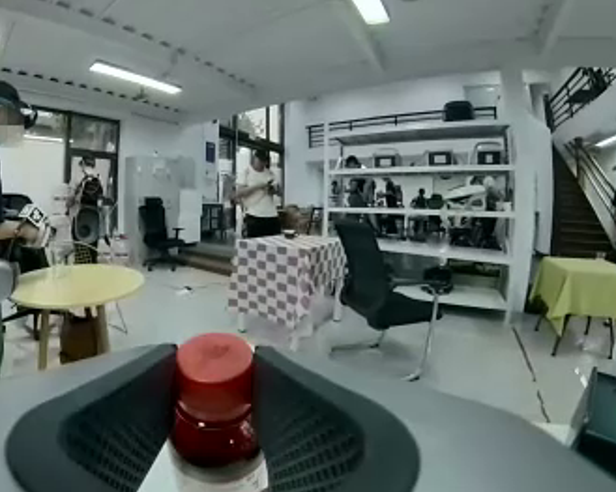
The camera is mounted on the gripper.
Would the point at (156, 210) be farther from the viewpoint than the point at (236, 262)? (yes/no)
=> yes
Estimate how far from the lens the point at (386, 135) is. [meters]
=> 3.06 m
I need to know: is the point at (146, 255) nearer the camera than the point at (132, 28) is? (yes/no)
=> no
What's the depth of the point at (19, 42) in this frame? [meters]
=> 1.53 m
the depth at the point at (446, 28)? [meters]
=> 2.52 m
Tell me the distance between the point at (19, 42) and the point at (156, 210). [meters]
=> 3.16 m
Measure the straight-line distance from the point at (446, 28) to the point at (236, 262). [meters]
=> 3.18 m
